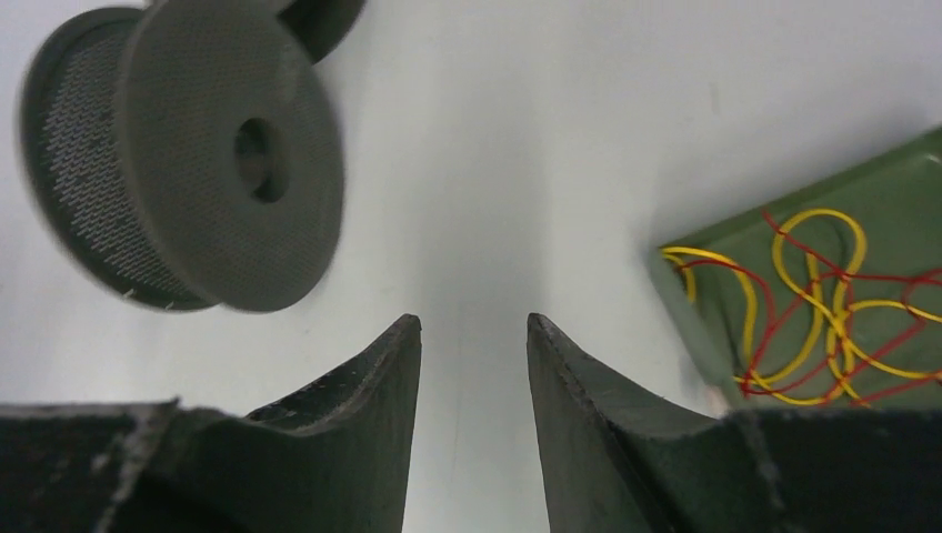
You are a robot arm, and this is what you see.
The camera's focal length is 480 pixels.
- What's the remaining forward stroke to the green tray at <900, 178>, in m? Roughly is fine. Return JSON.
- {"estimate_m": 0.15}
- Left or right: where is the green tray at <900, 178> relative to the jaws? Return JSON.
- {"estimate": "right"}
